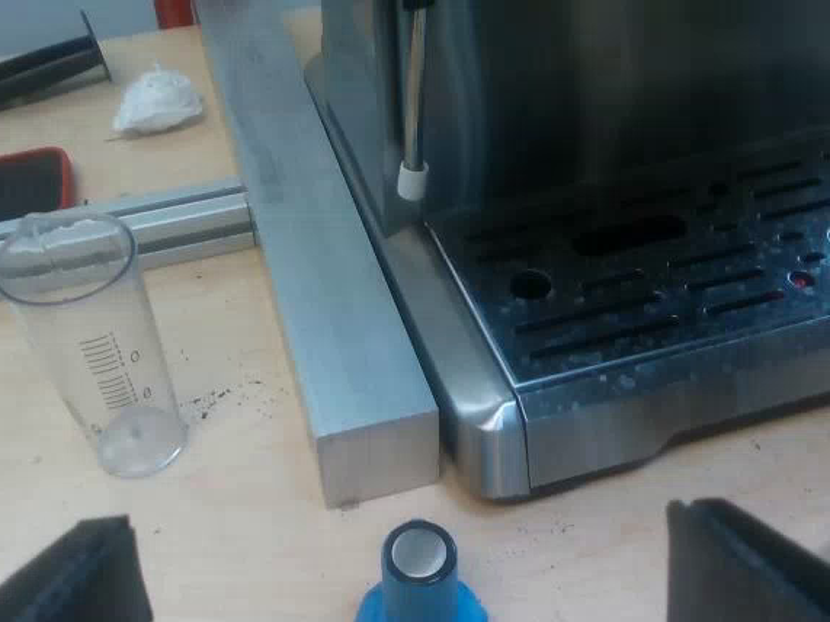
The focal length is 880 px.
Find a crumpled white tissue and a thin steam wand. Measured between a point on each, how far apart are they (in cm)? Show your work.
Crumpled white tissue: pixel (159, 102), depth ~ 57.2 cm
Thin steam wand: pixel (412, 102), depth ~ 36.7 cm
Offset in the image plane ~ 16.7 cm
Depth offset = 57.2 - 36.7 = 20.5 cm
Straight-line distance = sqrt(offset in the image plane**2 + depth offset**2) = sqrt(16.7**2 + 20.5**2) = 26.4 cm
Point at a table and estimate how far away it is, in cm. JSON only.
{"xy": [212, 400], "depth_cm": 42.8}
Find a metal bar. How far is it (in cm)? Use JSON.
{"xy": [314, 247], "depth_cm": 41.7}
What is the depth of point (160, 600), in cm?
35.8
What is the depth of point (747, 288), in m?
0.38
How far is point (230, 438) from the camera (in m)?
0.41
